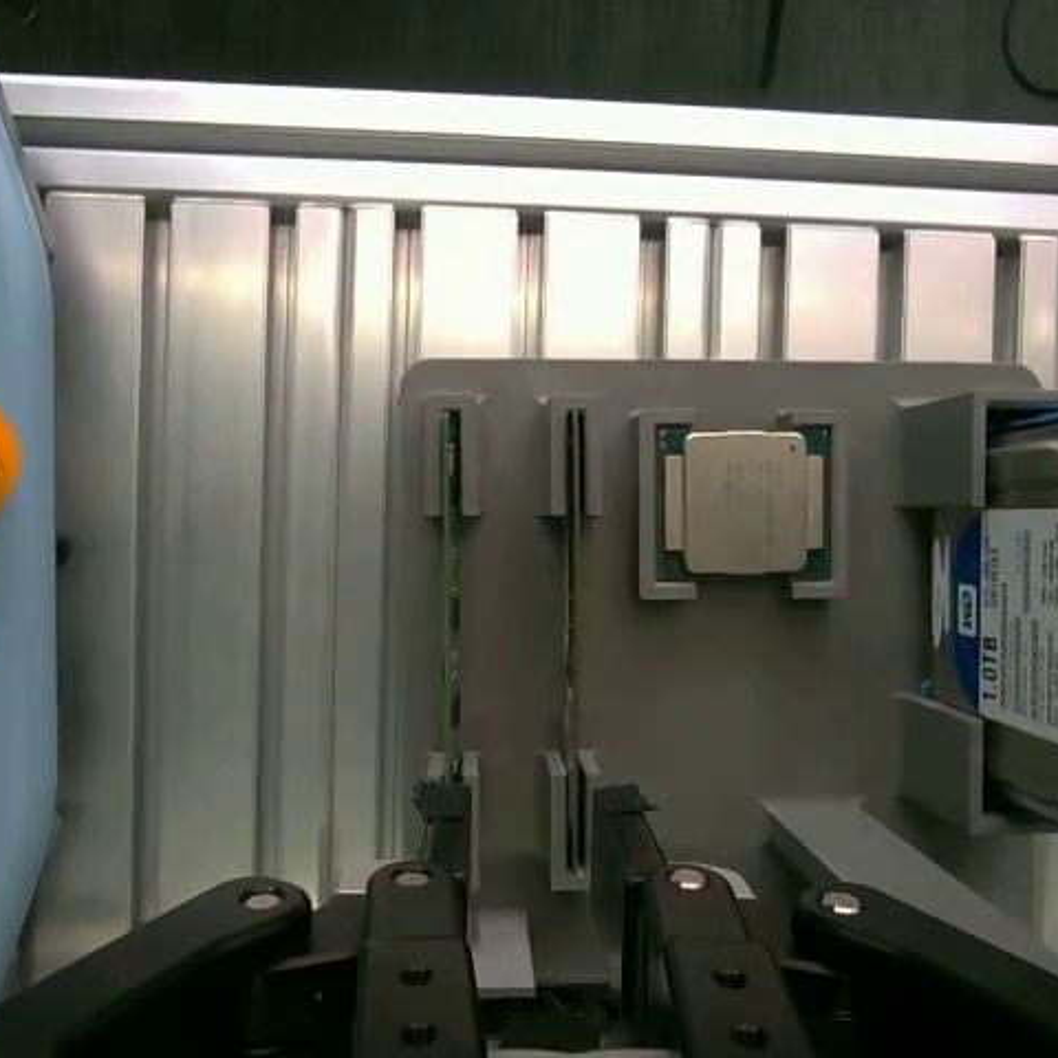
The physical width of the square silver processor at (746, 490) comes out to 3.8 centimeters.
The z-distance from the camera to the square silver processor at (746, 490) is 26.2 centimeters.
